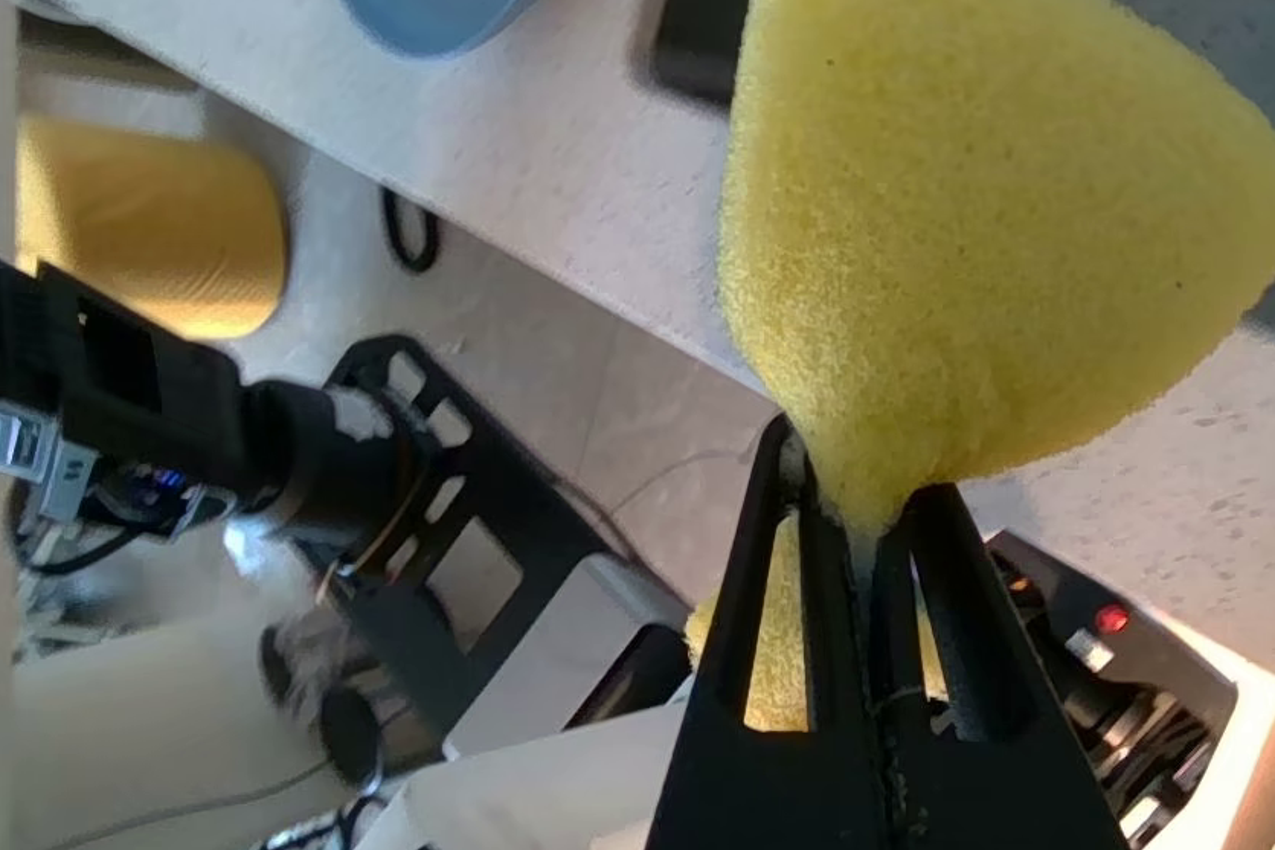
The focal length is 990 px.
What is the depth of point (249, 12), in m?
0.628
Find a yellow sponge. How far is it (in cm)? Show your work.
Location: (1014, 199)
Endpoints: (723, 308), (1172, 40)
Span in pixels = √((1172 - 723)² + (308 - 40)²) = 523 px
Real span ≈ 4.9 cm
Distance from the camera = focal length × real span / span in pixels = 990 × 4.9 / 523 = 9.3 cm
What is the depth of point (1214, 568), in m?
0.329
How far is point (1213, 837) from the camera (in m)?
1.005
